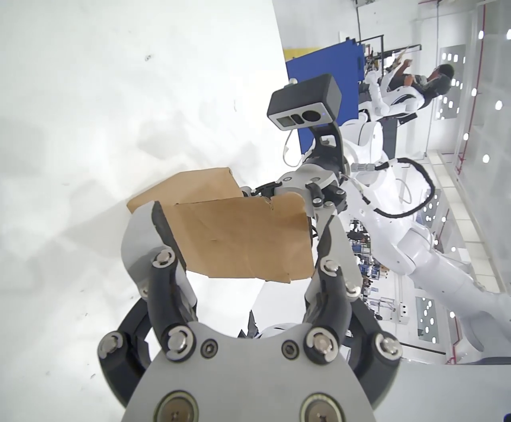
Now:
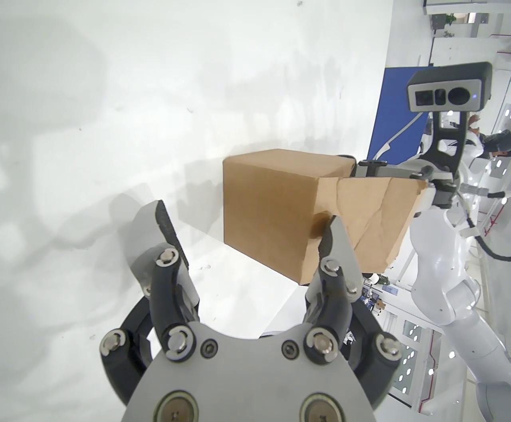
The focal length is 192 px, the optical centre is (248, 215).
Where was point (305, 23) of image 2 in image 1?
[161, 73]
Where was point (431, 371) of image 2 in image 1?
[452, 314]
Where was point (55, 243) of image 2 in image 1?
out of view
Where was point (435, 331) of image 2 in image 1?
hidden
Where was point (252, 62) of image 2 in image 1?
[115, 127]
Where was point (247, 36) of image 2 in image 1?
[100, 112]
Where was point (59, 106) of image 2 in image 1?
out of view
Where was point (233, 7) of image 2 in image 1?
[77, 98]
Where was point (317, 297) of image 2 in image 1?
on the gripper
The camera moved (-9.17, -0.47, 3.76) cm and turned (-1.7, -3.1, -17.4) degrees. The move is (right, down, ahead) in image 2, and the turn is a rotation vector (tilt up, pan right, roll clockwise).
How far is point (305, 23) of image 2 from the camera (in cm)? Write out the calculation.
Same point in image 1: (161, 73)
Lens distortion: too large to triangulate
Depth ~ 17.8 cm
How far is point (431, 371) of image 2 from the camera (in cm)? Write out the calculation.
Same point in image 1: (452, 314)
Lens distortion: too large to triangulate
Depth ~ 474.6 cm
